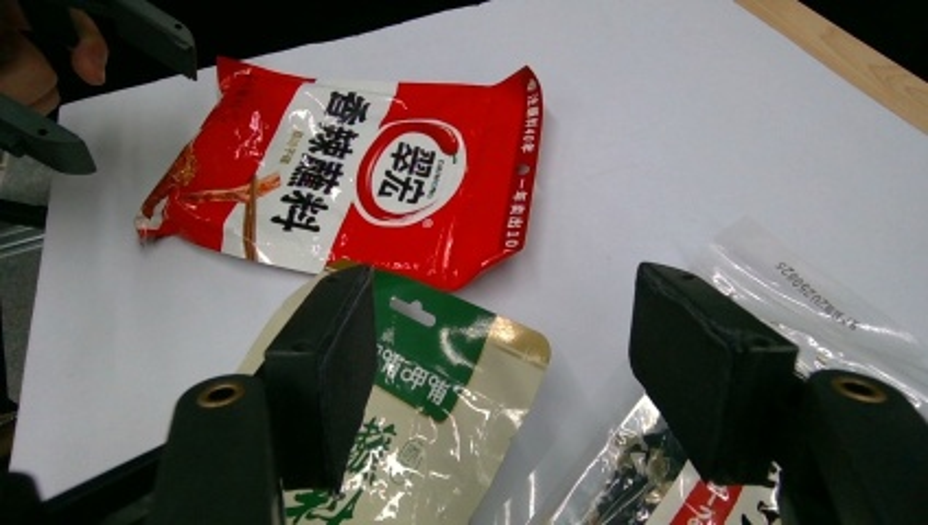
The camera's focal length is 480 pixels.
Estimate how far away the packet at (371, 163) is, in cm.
27.3
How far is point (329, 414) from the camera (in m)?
0.070
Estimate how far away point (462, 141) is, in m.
0.287
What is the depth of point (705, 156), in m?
0.282
